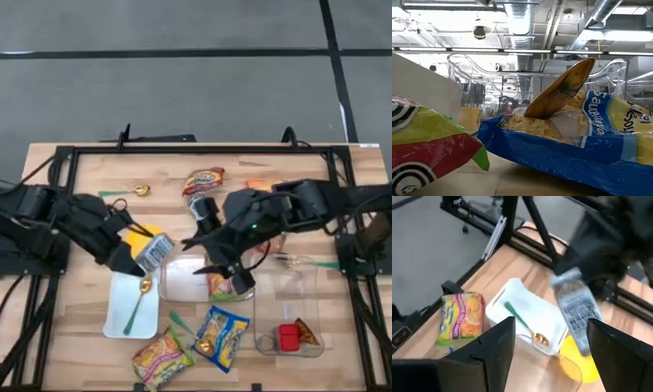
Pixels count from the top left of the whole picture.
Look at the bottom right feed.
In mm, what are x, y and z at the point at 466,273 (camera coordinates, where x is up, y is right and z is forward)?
(62, -170, 555)

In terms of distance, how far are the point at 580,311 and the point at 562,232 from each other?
203.7 centimetres

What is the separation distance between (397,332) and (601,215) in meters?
0.433

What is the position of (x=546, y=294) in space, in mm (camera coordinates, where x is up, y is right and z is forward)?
(-1, 77, 569)

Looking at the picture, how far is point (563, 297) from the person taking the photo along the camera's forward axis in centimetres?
20.8

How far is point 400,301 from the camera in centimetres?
134.3

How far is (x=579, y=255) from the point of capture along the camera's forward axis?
0.644 ft

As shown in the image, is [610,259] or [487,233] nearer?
[610,259]

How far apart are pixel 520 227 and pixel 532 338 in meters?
0.459

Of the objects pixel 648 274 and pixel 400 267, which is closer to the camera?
pixel 648 274

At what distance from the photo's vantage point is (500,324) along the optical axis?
94mm

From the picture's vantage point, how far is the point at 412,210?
1.858 m

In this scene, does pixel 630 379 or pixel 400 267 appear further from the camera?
pixel 400 267

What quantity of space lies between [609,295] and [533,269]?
272 mm

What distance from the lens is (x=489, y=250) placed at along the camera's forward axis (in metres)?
0.597

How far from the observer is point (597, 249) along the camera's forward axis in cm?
18.7

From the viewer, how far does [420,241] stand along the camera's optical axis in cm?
166.6
